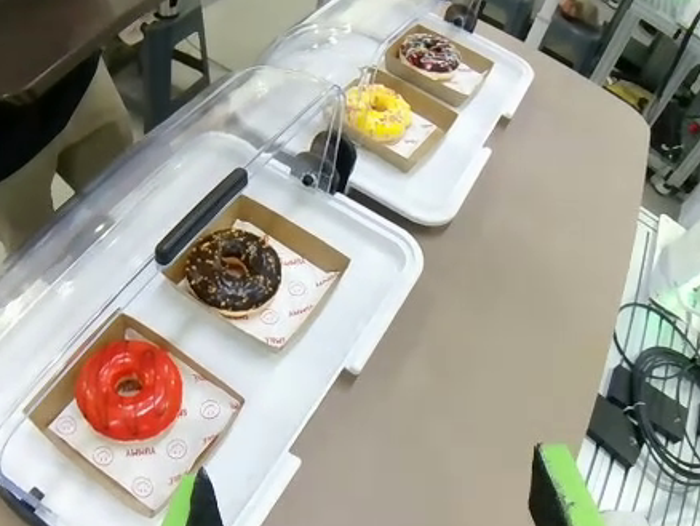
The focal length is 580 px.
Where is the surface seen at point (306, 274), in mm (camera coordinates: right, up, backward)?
(-45, -11, -592)

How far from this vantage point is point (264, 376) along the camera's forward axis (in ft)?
1.701

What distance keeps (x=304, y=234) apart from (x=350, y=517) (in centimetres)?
28.2

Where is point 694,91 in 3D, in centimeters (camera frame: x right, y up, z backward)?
(179.6, 91.3, -257.1)

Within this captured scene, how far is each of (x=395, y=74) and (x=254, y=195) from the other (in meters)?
0.331

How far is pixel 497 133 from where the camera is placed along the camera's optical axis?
815 mm

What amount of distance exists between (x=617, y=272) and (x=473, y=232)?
213 millimetres

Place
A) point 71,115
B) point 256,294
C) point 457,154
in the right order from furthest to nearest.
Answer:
point 71,115 → point 457,154 → point 256,294

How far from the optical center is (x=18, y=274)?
13.97 inches

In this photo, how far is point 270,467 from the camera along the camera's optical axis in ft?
1.494

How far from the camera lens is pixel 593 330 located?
2.130 feet

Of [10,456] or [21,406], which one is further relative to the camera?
[10,456]

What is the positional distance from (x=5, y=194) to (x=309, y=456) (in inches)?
26.25

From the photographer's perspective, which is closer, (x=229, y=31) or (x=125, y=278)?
(x=125, y=278)

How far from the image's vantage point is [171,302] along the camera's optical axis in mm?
539

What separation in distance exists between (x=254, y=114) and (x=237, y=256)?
0.509 ft

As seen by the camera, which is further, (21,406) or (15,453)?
(15,453)

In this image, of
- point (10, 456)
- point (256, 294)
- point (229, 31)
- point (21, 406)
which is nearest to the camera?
point (21, 406)

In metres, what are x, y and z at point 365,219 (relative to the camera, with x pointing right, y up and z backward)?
(0.017, 0.047, -0.631)

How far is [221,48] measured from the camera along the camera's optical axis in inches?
88.13

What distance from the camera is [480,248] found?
678 mm

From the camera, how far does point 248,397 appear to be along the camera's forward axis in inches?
19.79

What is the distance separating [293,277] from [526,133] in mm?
459
